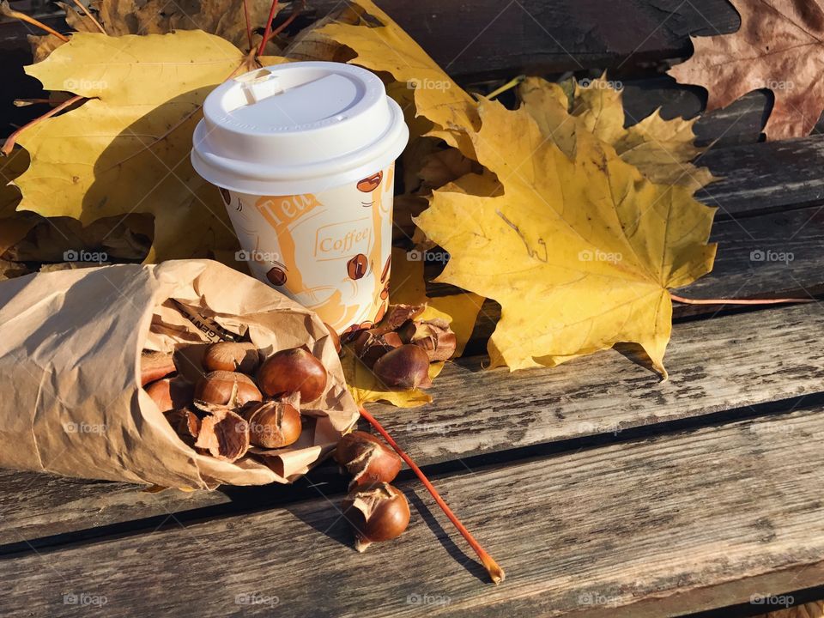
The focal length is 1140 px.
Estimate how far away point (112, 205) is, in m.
0.513
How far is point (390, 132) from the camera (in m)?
0.454
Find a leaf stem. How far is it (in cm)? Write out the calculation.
Location: (440, 501)
Edges: (361, 407), (502, 580)
Size in the image = sqrt((502 - 361)^2 + (580 - 407)^2) = 223 px
Actual size ≈ 8.1 cm
Distance from the camera = focal length * actual size / size in the image = 1140 * 8.1 / 223 = 41.4 cm
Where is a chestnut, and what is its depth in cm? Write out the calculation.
Location: (376, 513)
Edges: (351, 525), (405, 499)
Size in the image = sqrt((405 - 351)^2 + (525 - 499)^2) = 60 px
Actual size ≈ 2.2 cm
Distance from the camera = focal length * actual size / size in the image = 1140 * 2.2 / 60 = 41.8 cm
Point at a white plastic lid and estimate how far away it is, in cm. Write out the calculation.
Location: (298, 129)
Edges: (193, 141), (402, 115)
Size in the image = sqrt((402 - 193)^2 + (141 - 115)^2) = 211 px
Actual size ≈ 8.2 cm
Distance from the camera = focal length * actual size / size in the image = 1140 * 8.2 / 211 = 44.3 cm
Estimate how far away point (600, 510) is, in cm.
43.2
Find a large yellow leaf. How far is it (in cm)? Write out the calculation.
Location: (568, 244)
Edges: (439, 190), (669, 298)
Size in the image = sqrt((669 - 439)^2 + (298 - 190)^2) = 254 px
Actual size ≈ 10.8 cm
Distance from the camera = focal length * actual size / size in the image = 1140 * 10.8 / 254 = 48.5 cm
